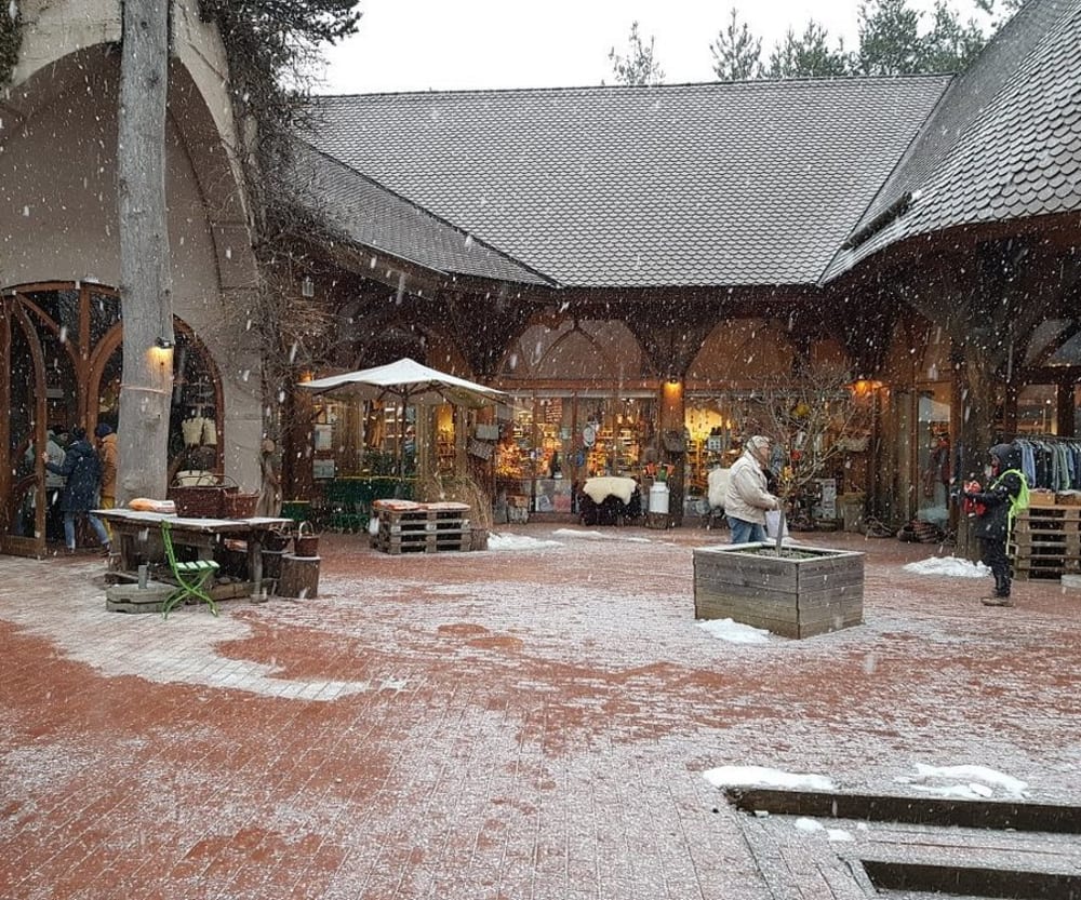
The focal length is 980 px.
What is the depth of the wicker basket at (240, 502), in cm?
909.4
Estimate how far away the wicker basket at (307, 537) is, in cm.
846.5
